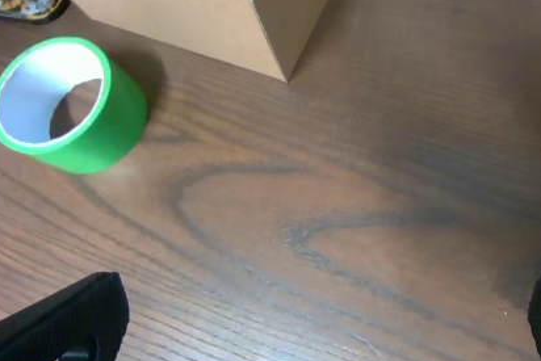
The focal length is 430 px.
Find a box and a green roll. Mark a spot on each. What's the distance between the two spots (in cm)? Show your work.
Box: at (243, 25), depth ≈ 26.0 cm
Green roll: at (64, 62), depth ≈ 31.6 cm
Gap across the image ≈ 14.5 cm
Depth gap = 31.6 − 26.0 = 5.6 cm
Straight-line distance = √(gap across the image² + depth gap²) = √(14.5² + 5.6²) = 15.5 cm
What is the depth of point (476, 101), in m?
0.301
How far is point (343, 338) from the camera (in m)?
0.260
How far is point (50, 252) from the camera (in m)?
0.301
